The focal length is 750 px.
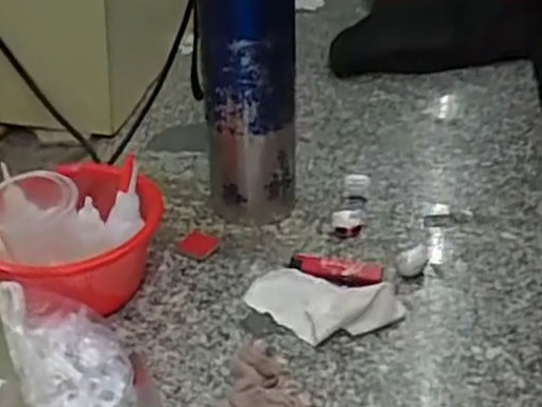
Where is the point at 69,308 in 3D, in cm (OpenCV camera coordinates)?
(-14.6, 7.6, 54.4)

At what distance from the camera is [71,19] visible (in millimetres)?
834

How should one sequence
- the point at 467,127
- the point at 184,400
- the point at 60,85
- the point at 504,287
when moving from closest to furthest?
the point at 184,400 → the point at 504,287 → the point at 467,127 → the point at 60,85

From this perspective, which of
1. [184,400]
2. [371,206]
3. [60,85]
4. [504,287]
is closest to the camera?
[184,400]

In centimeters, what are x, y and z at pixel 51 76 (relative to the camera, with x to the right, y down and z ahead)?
(-27.4, -15.9, 92.8)

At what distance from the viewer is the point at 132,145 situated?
837 millimetres

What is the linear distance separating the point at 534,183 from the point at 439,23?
15.42 inches

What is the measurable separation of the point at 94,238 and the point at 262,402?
19.3cm

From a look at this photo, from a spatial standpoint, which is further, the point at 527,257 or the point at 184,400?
the point at 527,257

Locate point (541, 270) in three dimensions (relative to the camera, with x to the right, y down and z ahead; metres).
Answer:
(0.219, 0.054, 0.629)

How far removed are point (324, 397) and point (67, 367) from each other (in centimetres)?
17.3

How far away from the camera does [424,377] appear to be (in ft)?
1.746

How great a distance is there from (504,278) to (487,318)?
54 mm

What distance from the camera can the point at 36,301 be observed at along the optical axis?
526 millimetres

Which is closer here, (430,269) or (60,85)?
(430,269)

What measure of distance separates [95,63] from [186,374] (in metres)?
0.489

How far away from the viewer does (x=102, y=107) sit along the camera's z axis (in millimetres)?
964

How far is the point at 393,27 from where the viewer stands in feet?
3.411

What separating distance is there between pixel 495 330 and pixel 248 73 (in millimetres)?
273

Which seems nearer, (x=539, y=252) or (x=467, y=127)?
(x=539, y=252)

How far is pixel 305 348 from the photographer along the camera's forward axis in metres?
0.556

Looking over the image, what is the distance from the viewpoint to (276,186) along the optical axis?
667 millimetres

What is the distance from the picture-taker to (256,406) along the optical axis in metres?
0.480
